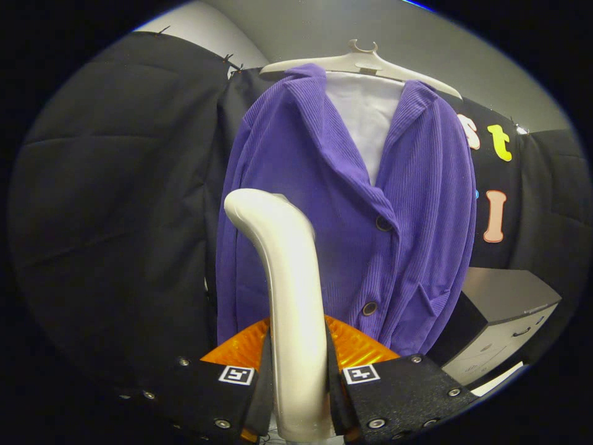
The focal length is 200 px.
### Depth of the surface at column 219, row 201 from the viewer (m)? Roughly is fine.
0.76 m

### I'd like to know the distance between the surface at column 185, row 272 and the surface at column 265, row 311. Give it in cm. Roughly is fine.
61 cm

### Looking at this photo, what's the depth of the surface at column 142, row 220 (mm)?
548 mm

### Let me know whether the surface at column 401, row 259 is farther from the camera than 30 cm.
no

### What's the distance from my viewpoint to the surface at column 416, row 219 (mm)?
217 mm

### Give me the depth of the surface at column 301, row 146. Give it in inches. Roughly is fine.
9 in

